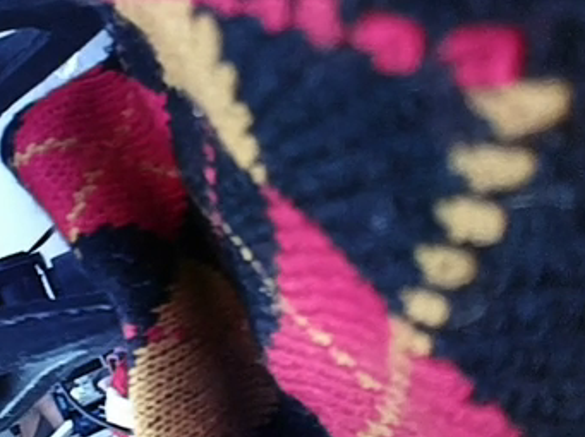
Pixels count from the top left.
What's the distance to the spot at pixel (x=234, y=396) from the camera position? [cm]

7.8

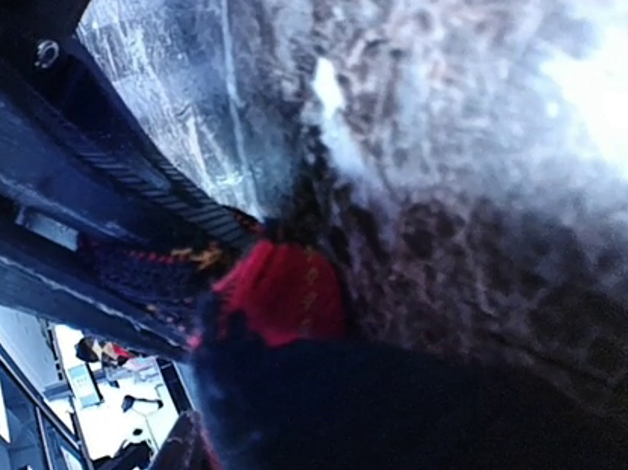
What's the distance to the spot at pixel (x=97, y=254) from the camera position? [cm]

7.0

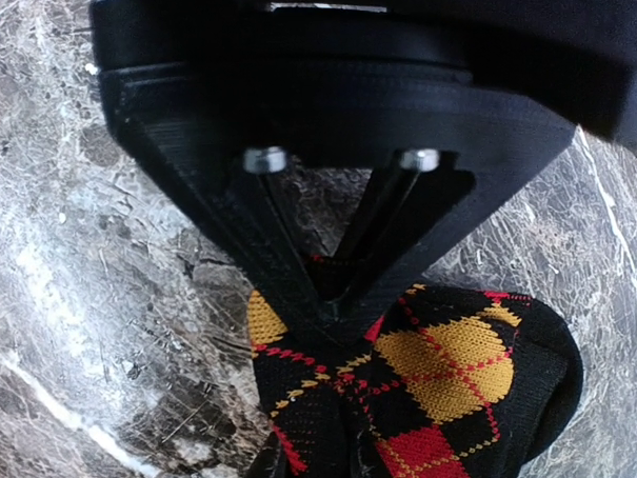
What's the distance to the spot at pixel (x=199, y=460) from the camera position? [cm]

8.4

